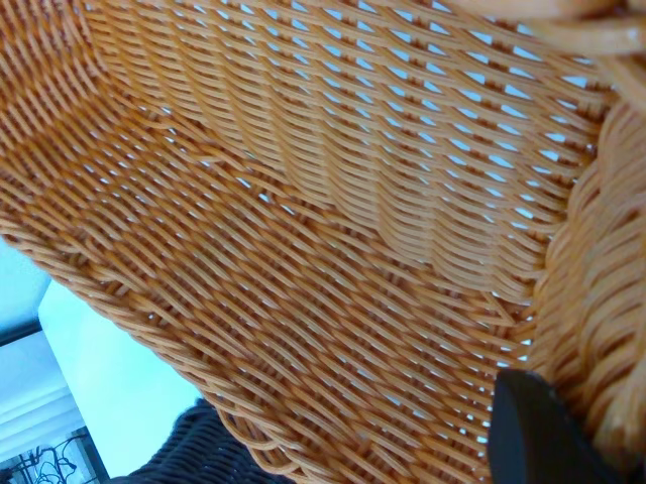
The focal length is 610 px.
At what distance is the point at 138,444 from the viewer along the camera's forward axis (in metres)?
0.813

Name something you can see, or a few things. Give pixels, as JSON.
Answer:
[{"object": "black basket", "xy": [192, 454]}, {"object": "orange weave", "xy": [303, 202]}]
